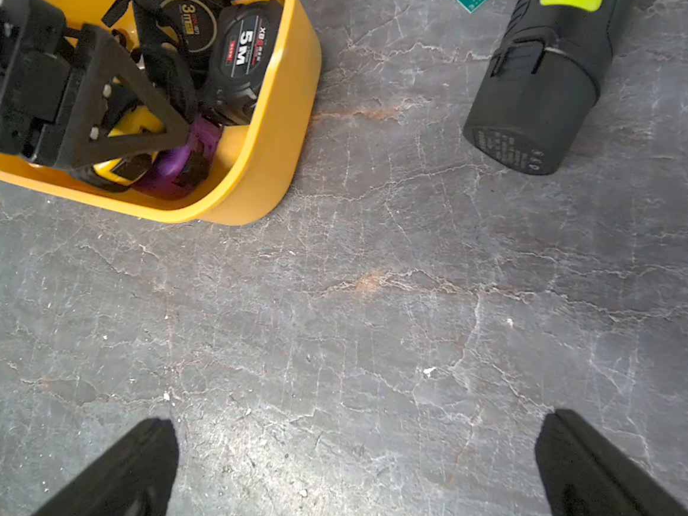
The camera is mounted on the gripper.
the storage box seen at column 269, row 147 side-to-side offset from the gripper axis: left 5.0 centimetres
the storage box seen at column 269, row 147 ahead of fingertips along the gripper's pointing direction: 15.3 centimetres
